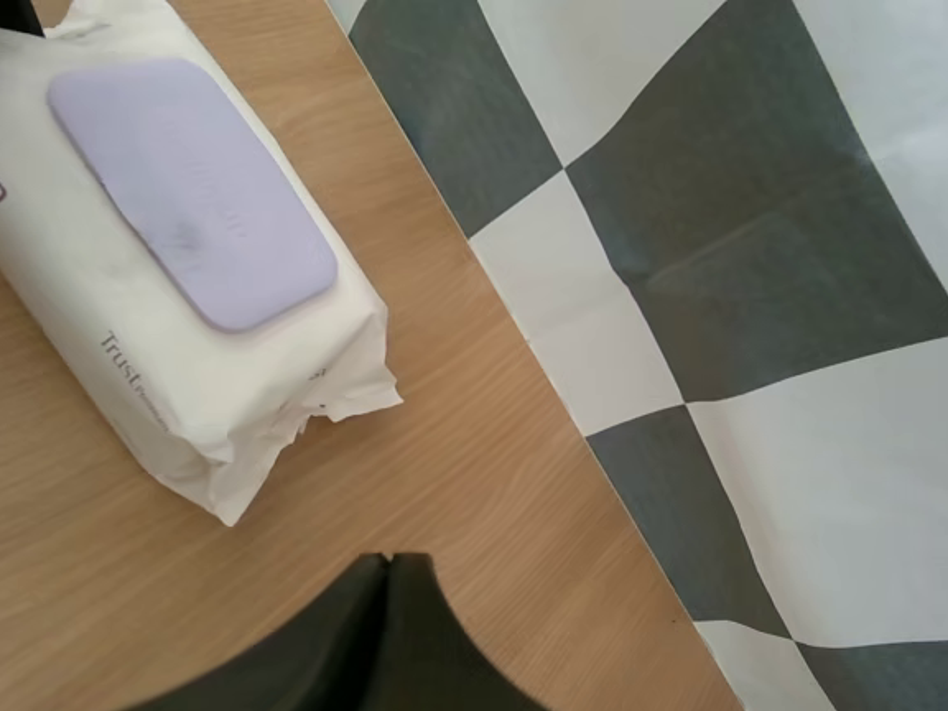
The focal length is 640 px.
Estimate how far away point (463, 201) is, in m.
0.41
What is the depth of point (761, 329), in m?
0.30
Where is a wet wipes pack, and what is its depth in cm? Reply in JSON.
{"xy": [114, 173], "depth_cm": 22.3}
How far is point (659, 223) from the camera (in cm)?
32.6
